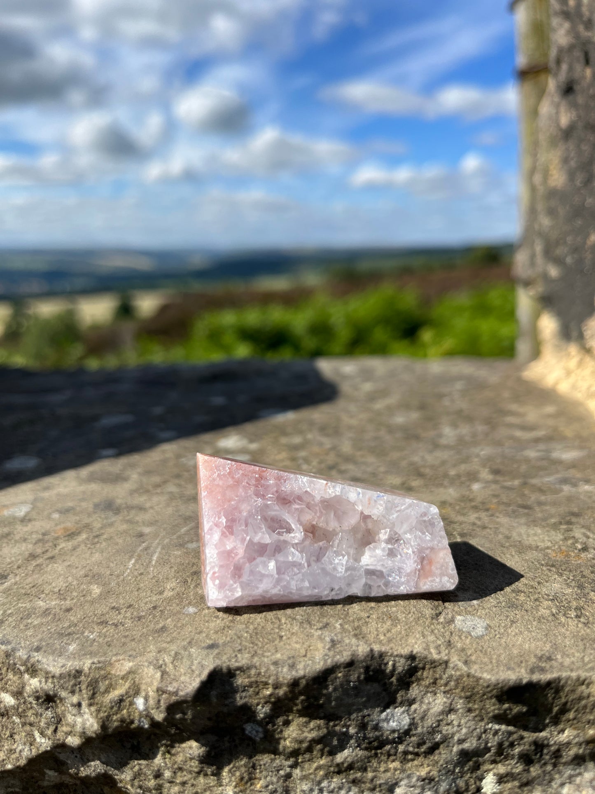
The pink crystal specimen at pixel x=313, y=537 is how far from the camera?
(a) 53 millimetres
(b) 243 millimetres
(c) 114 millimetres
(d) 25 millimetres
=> b
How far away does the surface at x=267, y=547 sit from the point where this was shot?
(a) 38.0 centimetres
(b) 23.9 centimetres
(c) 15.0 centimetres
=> b
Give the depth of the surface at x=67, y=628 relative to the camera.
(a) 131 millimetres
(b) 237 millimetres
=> b
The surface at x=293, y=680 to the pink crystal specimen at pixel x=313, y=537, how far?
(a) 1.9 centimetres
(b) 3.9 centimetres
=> b
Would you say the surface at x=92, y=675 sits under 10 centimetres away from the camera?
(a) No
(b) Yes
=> a
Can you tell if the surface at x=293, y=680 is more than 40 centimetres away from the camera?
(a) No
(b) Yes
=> a
